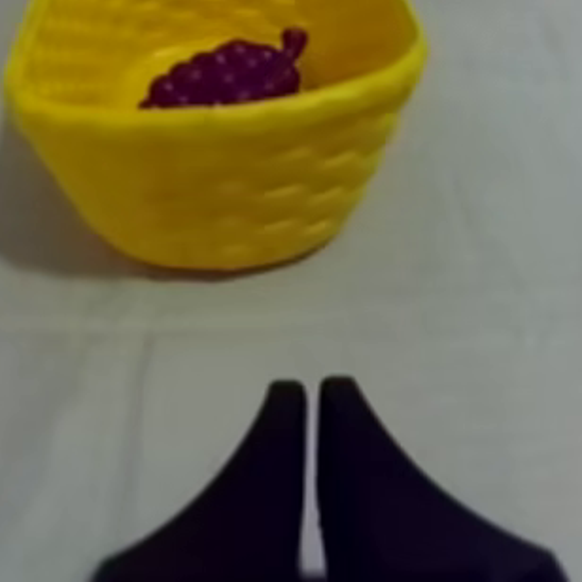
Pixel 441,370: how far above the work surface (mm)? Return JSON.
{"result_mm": 0}
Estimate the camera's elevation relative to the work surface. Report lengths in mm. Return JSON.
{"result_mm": 295}
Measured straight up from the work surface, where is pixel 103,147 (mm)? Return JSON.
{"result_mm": 100}
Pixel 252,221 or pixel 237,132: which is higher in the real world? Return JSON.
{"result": "pixel 237,132"}
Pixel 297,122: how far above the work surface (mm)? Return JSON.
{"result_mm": 106}
